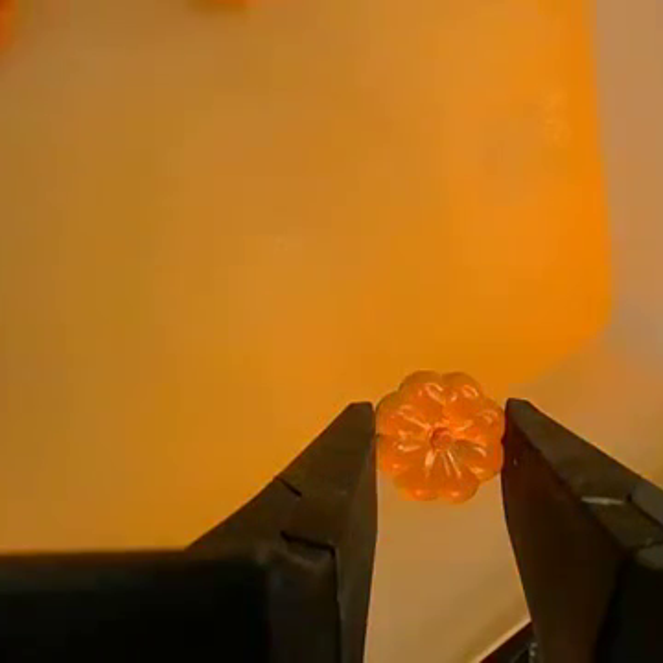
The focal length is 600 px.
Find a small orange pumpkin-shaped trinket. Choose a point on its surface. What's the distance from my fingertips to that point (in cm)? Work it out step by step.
Where the fingertips would meet: at (445, 431), depth ≈ 10.9 cm
Small orange pumpkin-shaped trinket: at (441, 422), depth ≈ 10.5 cm
Ahead = object depth - fingertip depth = 10.5 - 10.9 = -0.4 cm
Right of the fingertips ≈ -0.1 cm
Down from the fingertips ≈ -0.2 cm
Straight-line distance = sqrt(ahead^2 + right^2 + down^2) = sqrt((-0.4)^2 + (-0.1)^2 + (-0.2)^2) = 0.5 cm
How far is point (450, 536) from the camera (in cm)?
17.8
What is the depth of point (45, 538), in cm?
15.2
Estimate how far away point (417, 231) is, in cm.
17.6
